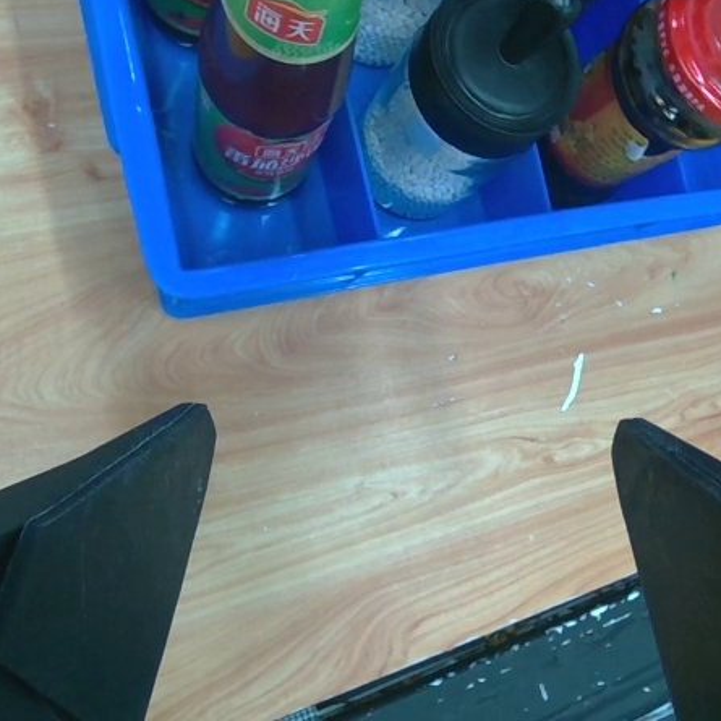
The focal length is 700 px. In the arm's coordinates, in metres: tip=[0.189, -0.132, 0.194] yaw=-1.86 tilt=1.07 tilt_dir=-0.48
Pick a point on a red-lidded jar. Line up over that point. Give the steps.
Red-lidded jar: at (694, 80)
Going straight down, the gripper lands at: (276, 438)
Gap right in the image ~ 0.120 m
Gap up in the image ~ 0.129 m
Image right, in the arm's axes = (cos(yaw), sin(yaw)) = (cos(-1.86), sin(-1.86)) = (-0.285, -0.958)
Image up, in the arm's axes = (-sin(yaw), cos(yaw)) = (0.958, -0.285)
Move = gap right * image right + gap up * image up = 0.120 * (-0.285, -0.958) + 0.129 * (0.958, -0.285) = (0.089, -0.152) m
Target = tip + move = (0.189, -0.132) + (0.089, -0.152) = (0.278, -0.284) m
Distance to move = sqrt(0.089**2 + (-0.152)**2) = 0.176 m
Lined up to begin with (within 0.02 m)? 0.176 >= 0.02, so no
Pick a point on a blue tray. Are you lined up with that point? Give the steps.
Blue tray: at (388, 247)
Going straight down, the gripper lands at: (276, 438)
Gap right in the image ~ 0.024 m
Gap up in the image ~ 0.070 m
Image right, in the arm's axes = (cos(yaw), sin(yaw)) = (cos(-1.86), sin(-1.86)) = (-0.285, -0.958)
Image up, in the arm's axes = (-sin(yaw), cos(yaw)) = (0.958, -0.285)
Move = gap right * image right + gap up * image up = 0.024 * (-0.285, -0.958) + 0.070 * (0.958, -0.285) = (0.060, -0.043) m
Target = tip + move = (0.189, -0.132) + (0.060, -0.043) = (0.249, -0.175) m
Distance to move = sqrt(0.060**2 + (-0.043)**2) = 0.074 m
Lined up (within 0.02 m)? 0.074 >= 0.02, so no
